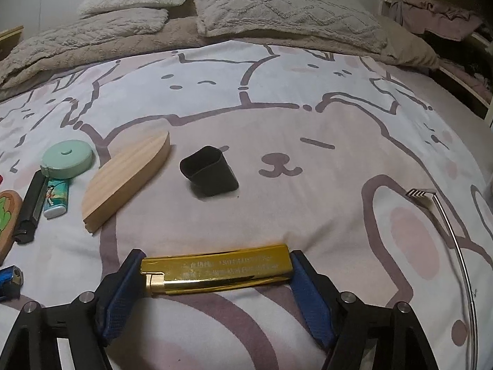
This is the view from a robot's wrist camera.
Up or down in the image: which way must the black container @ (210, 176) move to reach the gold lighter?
down
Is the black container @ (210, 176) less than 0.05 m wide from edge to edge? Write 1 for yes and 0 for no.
1
